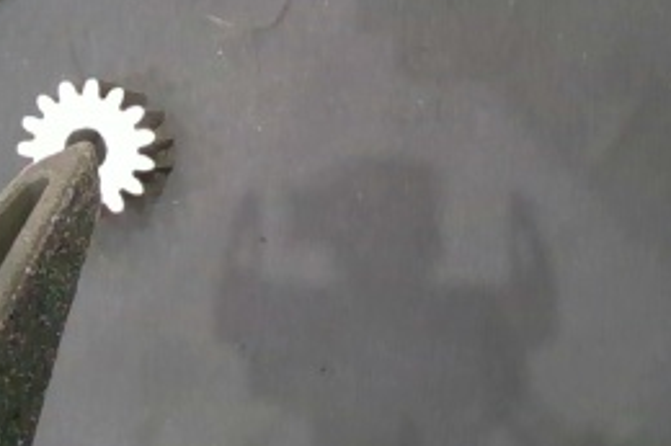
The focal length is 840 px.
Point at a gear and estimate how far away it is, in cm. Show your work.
Pixel: (99, 114)
Edge pixels: (40, 100), (164, 179)
Span in pixels = √((164 − 40)² + (179 − 100)²) = 147 px
Real span ≈ 5.6 cm
Depth = focal length × real span / span in pixels = 840 × 5.6 / 147 = 32.0 cm
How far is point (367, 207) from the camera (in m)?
0.329
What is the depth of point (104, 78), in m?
0.330
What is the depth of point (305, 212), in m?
0.330
